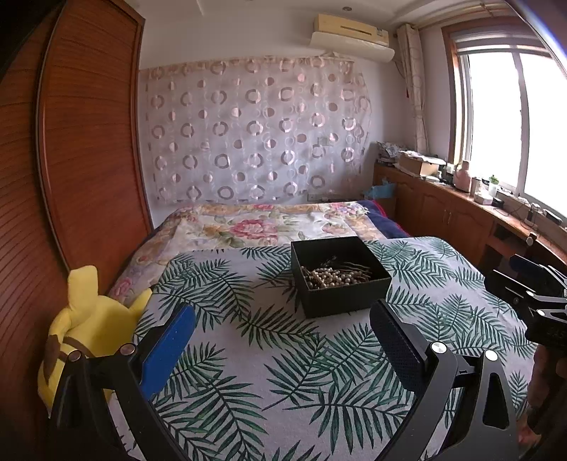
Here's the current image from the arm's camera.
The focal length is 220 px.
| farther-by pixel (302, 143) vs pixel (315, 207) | 0.49 m. |
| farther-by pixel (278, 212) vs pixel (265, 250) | 0.96 m. |
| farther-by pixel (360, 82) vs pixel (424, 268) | 1.31 m. |
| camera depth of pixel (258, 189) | 2.13 m. |
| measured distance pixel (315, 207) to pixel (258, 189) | 0.85 m. |
